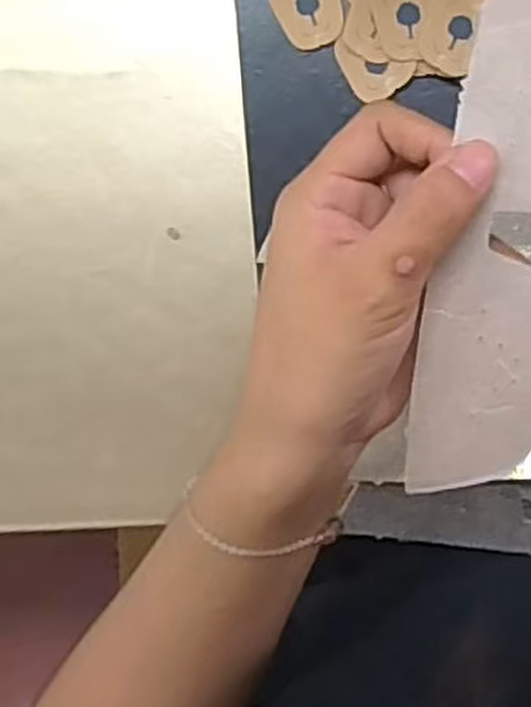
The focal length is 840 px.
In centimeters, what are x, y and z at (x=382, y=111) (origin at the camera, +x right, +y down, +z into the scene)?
(3.7, -7.6, 25.5)

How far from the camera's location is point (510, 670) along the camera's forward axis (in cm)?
26.1

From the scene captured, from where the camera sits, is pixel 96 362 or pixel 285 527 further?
pixel 96 362

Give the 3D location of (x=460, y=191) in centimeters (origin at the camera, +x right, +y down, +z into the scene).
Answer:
(5.7, -4.7, 23.7)

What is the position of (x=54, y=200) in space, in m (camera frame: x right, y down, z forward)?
(-0.110, -0.083, 0.461)

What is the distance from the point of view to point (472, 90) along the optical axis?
0.803ft

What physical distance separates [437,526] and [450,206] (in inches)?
8.27

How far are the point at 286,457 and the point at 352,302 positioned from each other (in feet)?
0.178

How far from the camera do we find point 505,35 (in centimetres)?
24.6

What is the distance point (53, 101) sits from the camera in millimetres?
449

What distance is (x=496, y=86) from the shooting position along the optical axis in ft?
0.802

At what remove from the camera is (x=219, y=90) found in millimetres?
430

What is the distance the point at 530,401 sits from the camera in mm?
264

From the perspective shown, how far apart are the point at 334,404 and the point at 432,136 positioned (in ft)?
0.286

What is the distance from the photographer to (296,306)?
0.260 m

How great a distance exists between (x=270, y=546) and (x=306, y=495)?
0.080 ft

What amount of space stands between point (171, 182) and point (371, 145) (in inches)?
8.16

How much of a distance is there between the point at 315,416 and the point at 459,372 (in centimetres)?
4.8

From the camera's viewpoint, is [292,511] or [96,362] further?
[96,362]

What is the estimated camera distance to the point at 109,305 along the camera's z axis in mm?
465
